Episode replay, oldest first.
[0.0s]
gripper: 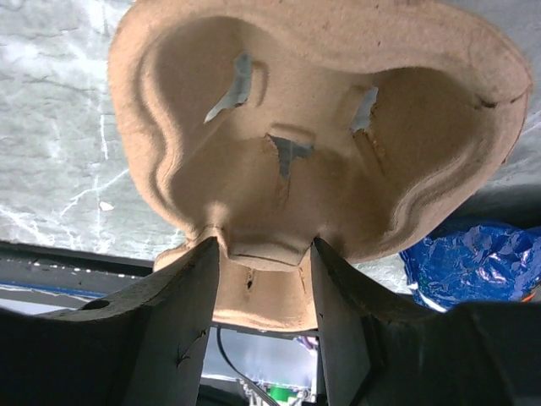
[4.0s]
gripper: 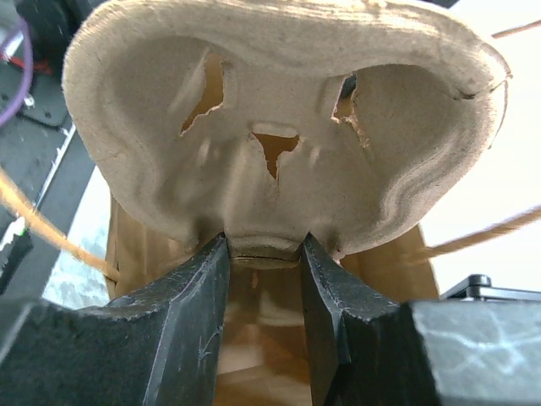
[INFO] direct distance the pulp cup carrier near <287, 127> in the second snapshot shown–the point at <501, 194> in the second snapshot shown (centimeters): 74.0
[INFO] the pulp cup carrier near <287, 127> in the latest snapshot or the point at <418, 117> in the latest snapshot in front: point at <418, 117> in the latest snapshot
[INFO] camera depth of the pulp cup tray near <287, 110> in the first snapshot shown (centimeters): 13.1
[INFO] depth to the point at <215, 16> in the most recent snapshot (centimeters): 6.4
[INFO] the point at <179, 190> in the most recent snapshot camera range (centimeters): 12.6
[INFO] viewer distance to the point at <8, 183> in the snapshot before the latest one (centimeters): 20.2
